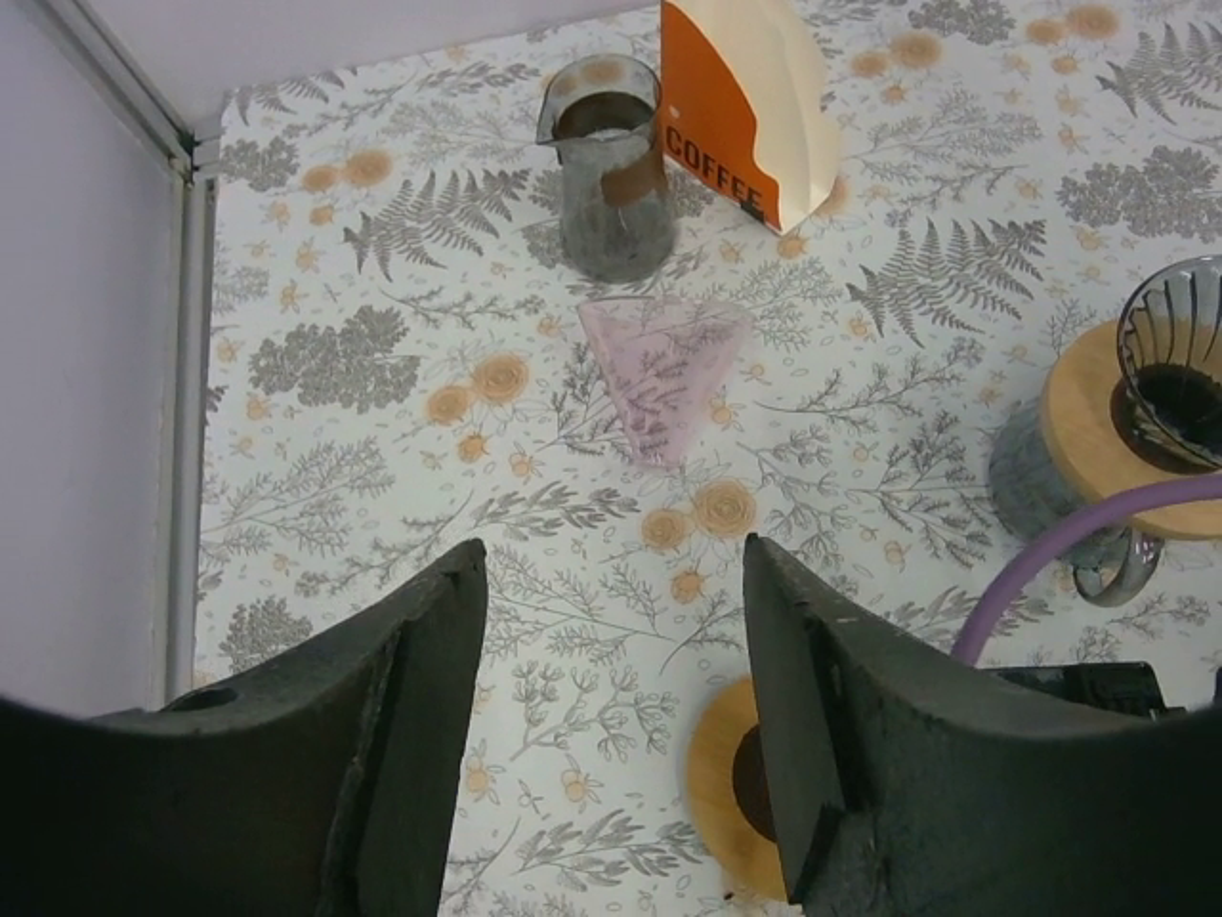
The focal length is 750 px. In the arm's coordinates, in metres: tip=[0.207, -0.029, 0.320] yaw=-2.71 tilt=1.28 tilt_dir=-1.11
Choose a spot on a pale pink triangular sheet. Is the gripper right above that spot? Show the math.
Pale pink triangular sheet: pixel (663, 352)
Where the gripper would land: (669, 709)
Offset right in the picture ≈ 0.002 m
Offset up in the picture ≈ 0.238 m
Picture right, in the arm's axes = (cos(yaw), sin(yaw)) = (cos(-2.71), sin(-2.71)) = (-0.908, -0.418)
Picture up, in the arm's axes = (-sin(yaw), cos(yaw)) = (0.418, -0.908)
Move = offset right × picture right + offset up × picture up = 0.002 × (-0.908, -0.418) + 0.238 × (0.418, -0.908) = (0.098, -0.217) m
Target = tip + move = (0.207, -0.029) + (0.098, -0.217) = (0.305, -0.246) m
Distance to move = √(0.098² + (-0.217)²) = 0.238 m
Lined up (within 0.02 m)? 0.238 ≥ 0.02, so no
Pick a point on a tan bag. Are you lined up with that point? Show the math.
Tan bag: pixel (749, 128)
Where the gripper would land: (669, 709)
Offset right in the picture ≈ 0.065 m
Offset up in the picture ≈ 0.356 m
Picture right, in the arm's axes = (cos(yaw), sin(yaw)) = (cos(-2.71), sin(-2.71)) = (-0.908, -0.418)
Picture up, in the arm's axes = (-sin(yaw), cos(yaw)) = (0.418, -0.908)
Move = offset right × picture right + offset up × picture up = 0.065 × (-0.908, -0.418) + 0.356 × (0.418, -0.908) = (0.090, -0.350) m
Target = tip + move = (0.207, -0.029) + (0.090, -0.350) = (0.297, -0.379) m
Distance to move = √(0.090² + (-0.350)²) = 0.361 m
Lined up (within 0.02 m)? 0.361 ≥ 0.02, so no
